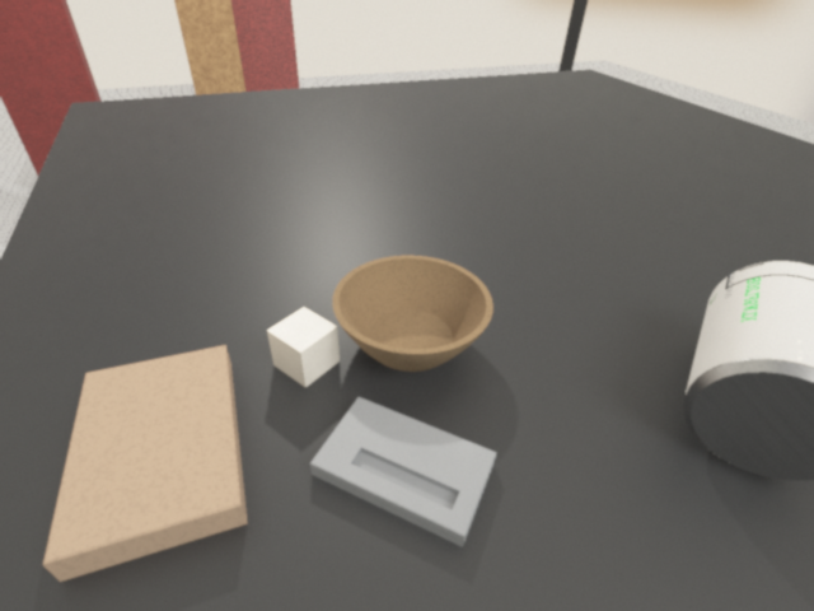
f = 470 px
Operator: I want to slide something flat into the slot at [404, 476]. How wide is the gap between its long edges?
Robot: 1.0 cm
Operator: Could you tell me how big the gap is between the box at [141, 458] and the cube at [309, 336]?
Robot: 2.5 cm
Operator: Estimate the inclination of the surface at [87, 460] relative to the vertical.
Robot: 90°
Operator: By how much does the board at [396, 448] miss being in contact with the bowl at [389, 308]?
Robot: 2.5 cm
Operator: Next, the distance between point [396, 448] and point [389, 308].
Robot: 11.9 cm
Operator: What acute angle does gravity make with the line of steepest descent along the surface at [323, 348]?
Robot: 0°
